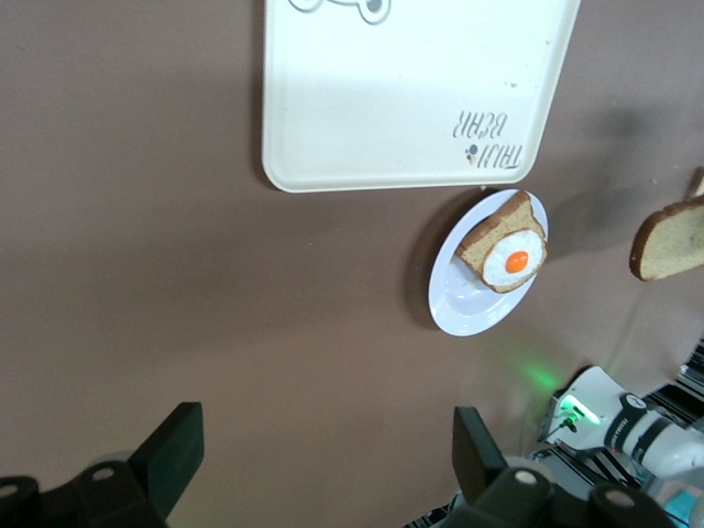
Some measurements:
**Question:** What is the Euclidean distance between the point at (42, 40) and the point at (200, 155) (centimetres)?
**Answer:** 12.6 centimetres.

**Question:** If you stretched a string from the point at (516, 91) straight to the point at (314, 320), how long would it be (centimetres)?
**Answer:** 37.0 centimetres.

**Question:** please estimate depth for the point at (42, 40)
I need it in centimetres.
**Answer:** 28.6 centimetres.

